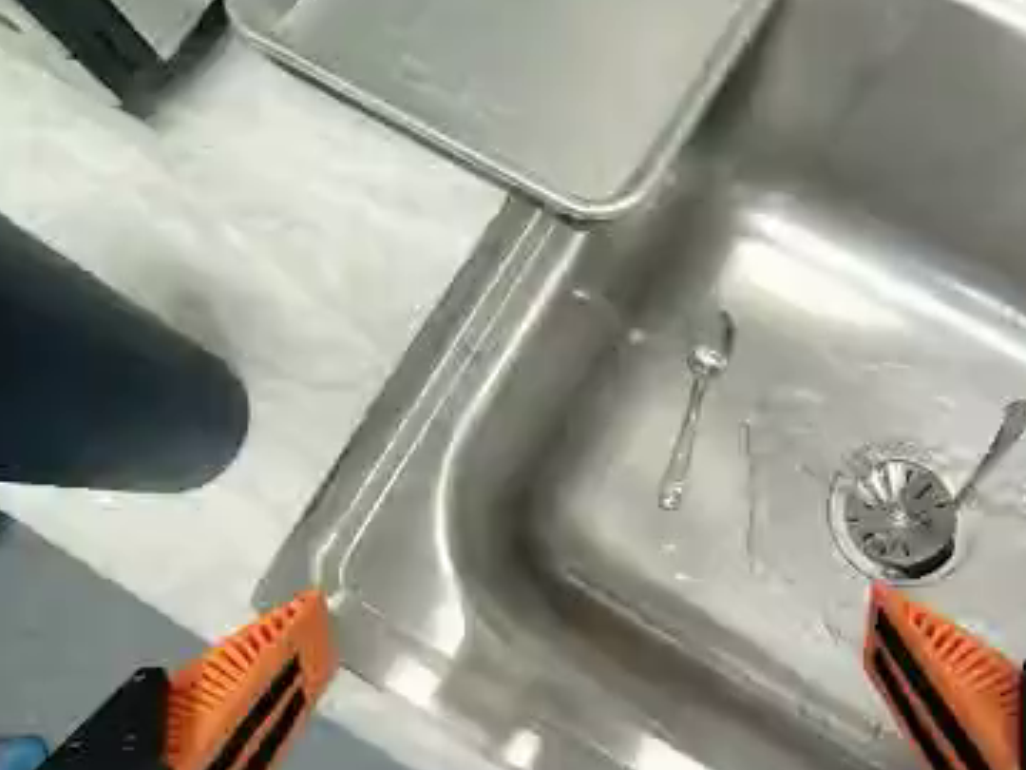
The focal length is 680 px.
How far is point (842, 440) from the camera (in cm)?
51.9
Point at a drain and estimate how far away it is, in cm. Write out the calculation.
Position in the image: (893, 517)
Edges: (830, 516), (956, 516)
Size in pixels = 956 - 830 = 126 px
Physical size ≈ 9.3 cm
Depth = focal length · physical size / size in pixels = 680 · 9.3 / 126 = 50.2 cm
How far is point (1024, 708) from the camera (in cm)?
12.1
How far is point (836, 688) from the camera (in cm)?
49.1
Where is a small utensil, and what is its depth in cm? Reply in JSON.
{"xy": [711, 355], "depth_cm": 51.9}
